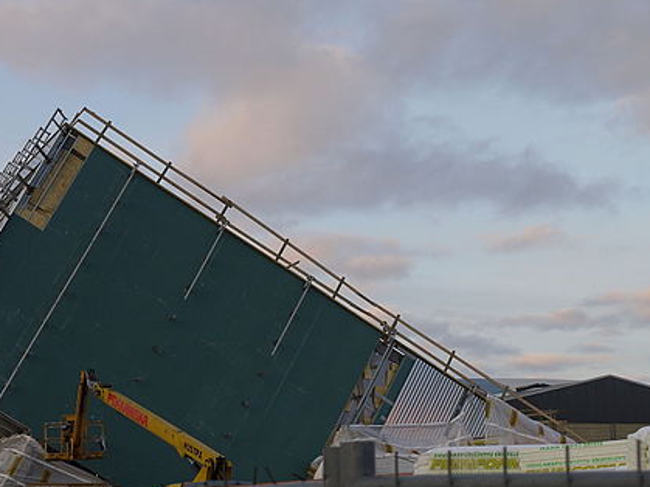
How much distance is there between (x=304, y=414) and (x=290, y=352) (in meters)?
1.79

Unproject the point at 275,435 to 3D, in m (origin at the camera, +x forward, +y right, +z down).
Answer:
(33.94, -1.39, 5.37)

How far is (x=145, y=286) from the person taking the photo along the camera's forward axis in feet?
110

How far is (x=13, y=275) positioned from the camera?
32785 millimetres

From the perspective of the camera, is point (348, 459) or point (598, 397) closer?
point (348, 459)

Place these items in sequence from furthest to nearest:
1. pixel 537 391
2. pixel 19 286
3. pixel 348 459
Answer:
pixel 537 391 > pixel 19 286 > pixel 348 459

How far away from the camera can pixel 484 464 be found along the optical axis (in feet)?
40.8

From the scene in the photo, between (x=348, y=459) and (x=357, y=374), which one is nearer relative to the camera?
(x=348, y=459)

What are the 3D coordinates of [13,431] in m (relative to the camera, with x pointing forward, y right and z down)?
(33.50, -8.72, 5.27)

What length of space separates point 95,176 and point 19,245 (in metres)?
2.93

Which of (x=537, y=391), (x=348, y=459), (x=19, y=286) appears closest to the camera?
(x=348, y=459)

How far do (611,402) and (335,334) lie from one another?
38.8m

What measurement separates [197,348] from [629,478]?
31.2 metres

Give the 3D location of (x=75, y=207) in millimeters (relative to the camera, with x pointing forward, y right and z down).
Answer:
(33602, -6950, -1019)

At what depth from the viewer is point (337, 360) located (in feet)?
114

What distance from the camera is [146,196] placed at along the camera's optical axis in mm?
34355

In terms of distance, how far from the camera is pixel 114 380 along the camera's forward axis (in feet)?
108

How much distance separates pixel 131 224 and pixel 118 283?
1731mm

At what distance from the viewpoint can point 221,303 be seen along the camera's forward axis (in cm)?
3419

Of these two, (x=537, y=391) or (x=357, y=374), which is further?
(x=537, y=391)

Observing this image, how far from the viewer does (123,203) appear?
3403 centimetres

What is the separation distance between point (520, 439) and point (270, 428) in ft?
23.4

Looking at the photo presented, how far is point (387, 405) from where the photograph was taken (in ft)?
115
